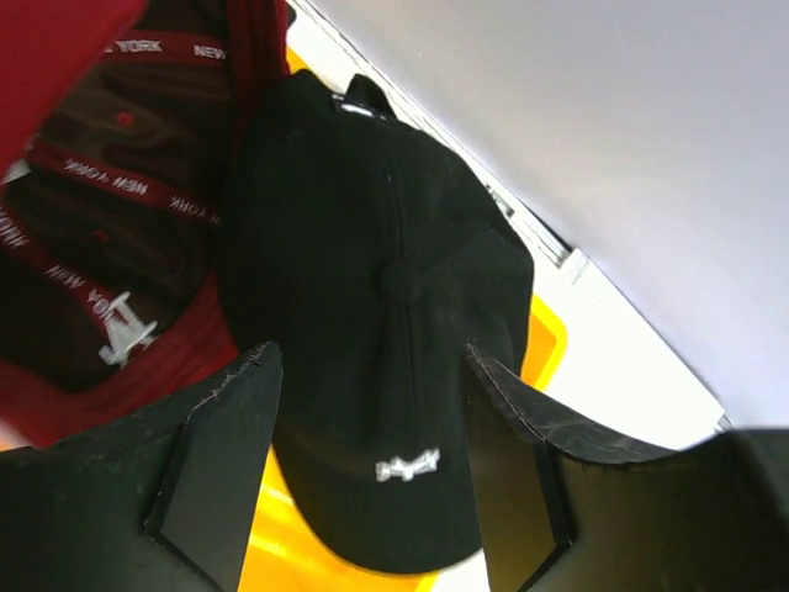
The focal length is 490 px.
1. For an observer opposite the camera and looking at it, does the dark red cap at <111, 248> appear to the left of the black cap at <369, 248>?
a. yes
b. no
b
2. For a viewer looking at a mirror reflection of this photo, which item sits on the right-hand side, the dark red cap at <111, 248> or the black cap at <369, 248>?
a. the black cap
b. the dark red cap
b
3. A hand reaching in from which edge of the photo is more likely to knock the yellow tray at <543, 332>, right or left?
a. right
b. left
a
